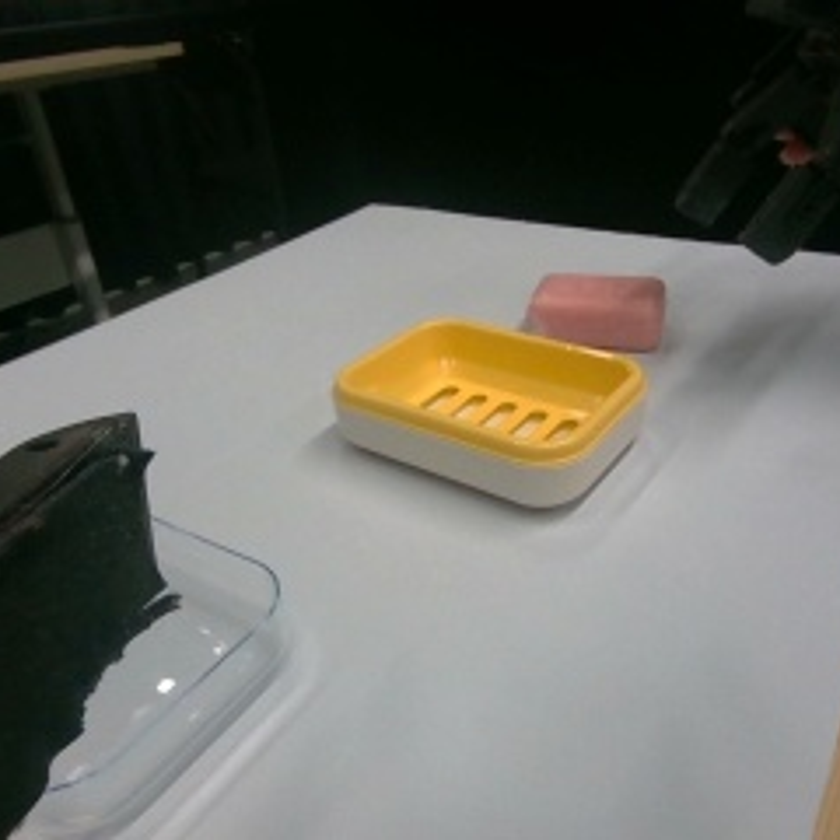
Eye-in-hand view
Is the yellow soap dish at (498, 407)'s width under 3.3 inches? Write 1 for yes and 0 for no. 0
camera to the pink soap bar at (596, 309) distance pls 16.9 inches
